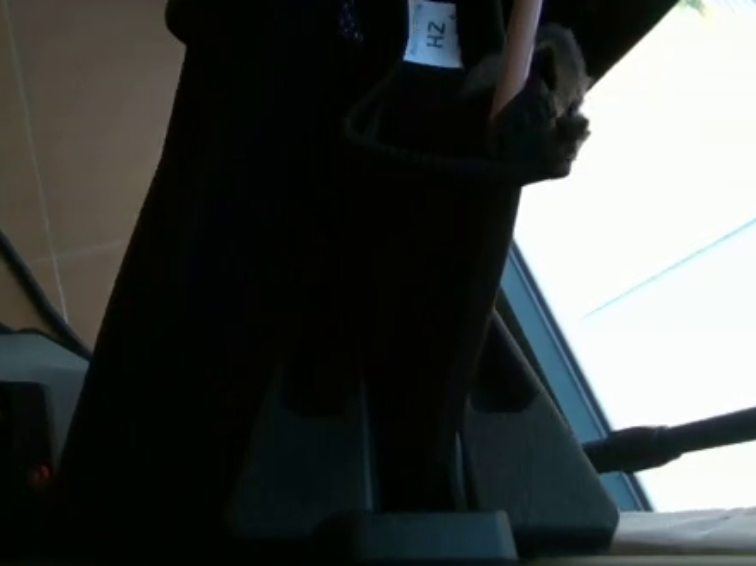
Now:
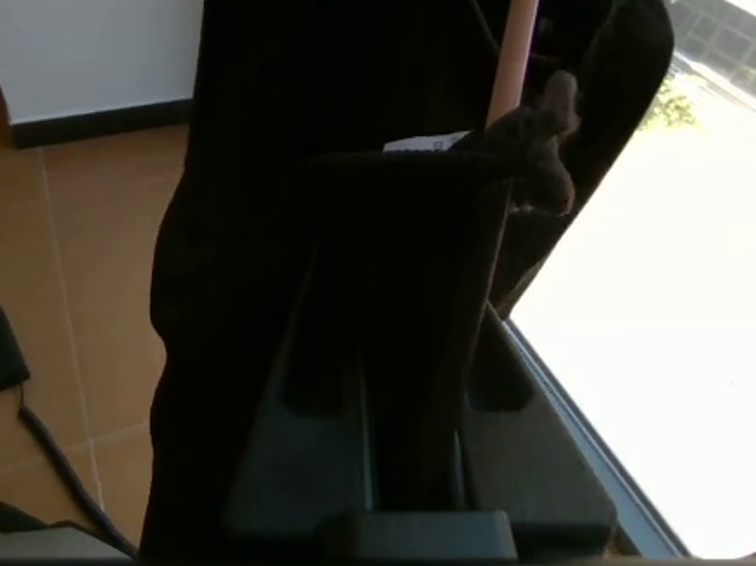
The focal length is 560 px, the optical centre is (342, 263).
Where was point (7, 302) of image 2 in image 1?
out of view
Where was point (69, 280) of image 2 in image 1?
[29, 85]
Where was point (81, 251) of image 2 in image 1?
[42, 53]
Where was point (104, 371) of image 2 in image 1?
[68, 188]
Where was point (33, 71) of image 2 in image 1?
out of view
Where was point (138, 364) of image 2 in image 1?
[105, 185]
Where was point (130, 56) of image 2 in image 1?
out of view
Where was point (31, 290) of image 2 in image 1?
out of view
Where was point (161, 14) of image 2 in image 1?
out of view
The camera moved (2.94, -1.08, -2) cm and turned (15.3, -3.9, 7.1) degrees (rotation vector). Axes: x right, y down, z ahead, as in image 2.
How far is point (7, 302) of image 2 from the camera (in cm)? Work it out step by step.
In image 1: out of view, so can't triangulate
Depth ≈ 135.7 cm
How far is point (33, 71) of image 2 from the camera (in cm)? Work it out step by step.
In image 1: out of view, so can't triangulate
Depth ≈ 164.3 cm
